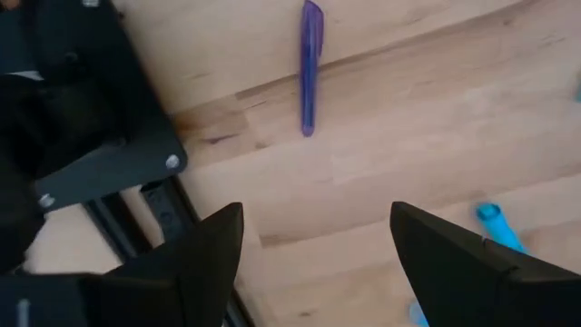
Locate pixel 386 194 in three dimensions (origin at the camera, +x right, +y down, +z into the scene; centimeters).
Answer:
(7.8, 2.4, 24.5)

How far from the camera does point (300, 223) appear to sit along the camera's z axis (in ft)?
0.843

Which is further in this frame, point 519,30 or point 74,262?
point 74,262

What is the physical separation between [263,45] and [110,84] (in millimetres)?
101

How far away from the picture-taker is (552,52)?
198 mm

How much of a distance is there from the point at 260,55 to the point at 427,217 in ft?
0.517

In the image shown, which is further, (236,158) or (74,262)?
(74,262)

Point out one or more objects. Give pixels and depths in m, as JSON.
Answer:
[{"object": "purple marker", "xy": [310, 66], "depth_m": 0.196}]

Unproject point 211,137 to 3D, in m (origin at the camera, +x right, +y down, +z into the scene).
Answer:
(-0.063, -0.022, 0.226)

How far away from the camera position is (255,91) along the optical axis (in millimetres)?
211

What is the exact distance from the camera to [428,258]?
0.083 metres

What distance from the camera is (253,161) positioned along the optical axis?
0.766 feet

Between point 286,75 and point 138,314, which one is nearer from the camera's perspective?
point 138,314

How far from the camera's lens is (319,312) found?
0.991 feet

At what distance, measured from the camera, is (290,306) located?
29.9 cm

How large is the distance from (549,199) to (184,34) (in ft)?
1.033

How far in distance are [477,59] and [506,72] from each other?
0.024 meters

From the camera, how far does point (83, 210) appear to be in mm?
241
